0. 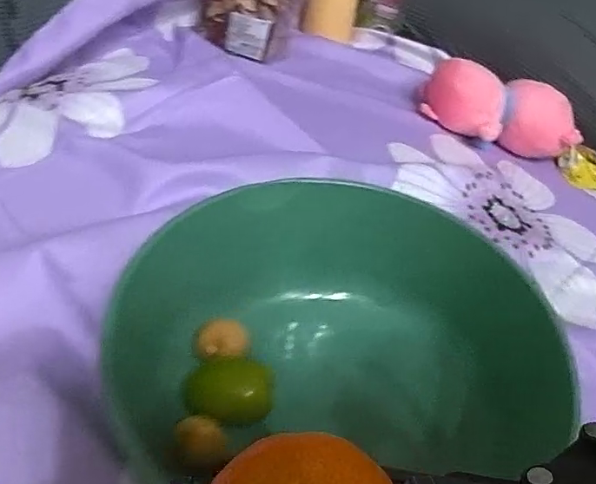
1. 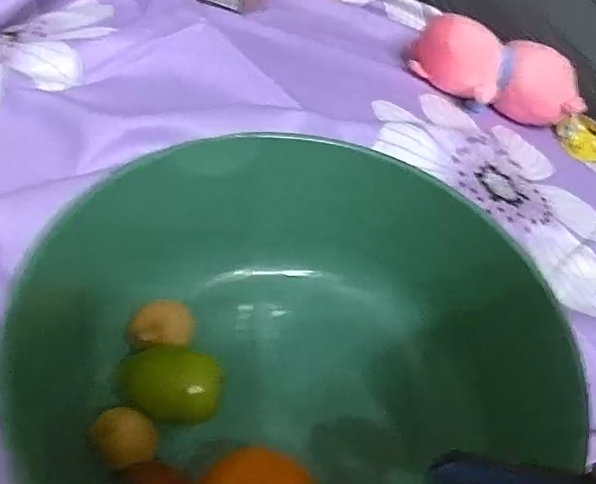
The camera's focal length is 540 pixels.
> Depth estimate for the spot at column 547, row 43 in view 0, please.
~0.619 meters
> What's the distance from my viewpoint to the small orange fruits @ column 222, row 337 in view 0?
~0.267 meters
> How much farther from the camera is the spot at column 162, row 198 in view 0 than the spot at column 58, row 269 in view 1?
0.171 meters
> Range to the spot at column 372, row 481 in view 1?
~0.207 meters
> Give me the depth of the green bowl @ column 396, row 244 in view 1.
~0.251 meters
